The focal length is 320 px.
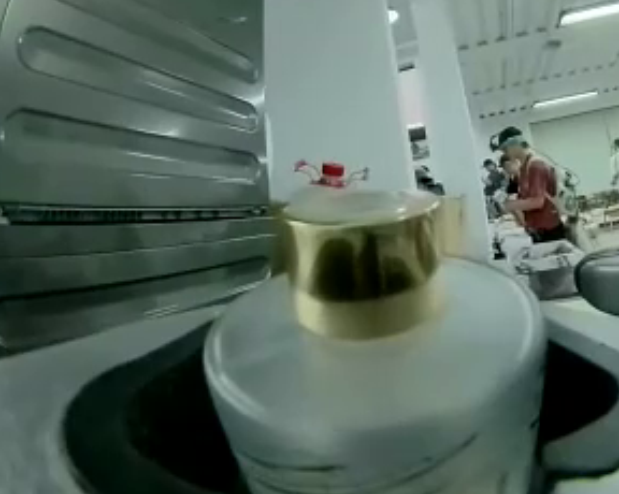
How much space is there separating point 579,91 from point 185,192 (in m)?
4.885

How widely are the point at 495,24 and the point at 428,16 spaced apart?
1379 millimetres

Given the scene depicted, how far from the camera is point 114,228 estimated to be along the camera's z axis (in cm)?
35.8

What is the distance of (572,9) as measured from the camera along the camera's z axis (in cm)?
163.7

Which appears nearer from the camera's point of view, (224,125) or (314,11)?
(224,125)

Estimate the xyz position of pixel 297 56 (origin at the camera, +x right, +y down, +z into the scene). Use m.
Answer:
(-0.083, -0.892, 1.373)

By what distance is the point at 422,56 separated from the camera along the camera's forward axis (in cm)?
185.7

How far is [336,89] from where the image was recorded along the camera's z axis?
1297mm

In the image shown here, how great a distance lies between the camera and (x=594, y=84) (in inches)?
114.08

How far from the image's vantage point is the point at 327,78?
4.302 ft

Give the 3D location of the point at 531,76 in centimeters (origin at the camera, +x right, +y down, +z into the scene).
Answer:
(314.3, -229.0, 345.3)

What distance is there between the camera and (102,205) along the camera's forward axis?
0.343 m

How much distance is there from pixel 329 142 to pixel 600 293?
1321 millimetres

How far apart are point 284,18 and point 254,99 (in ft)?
3.989

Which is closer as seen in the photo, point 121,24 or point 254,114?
point 121,24

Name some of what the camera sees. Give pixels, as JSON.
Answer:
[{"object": "gold cap", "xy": [362, 260]}]

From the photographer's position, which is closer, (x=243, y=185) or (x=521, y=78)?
(x=243, y=185)

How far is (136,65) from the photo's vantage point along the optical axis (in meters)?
0.355
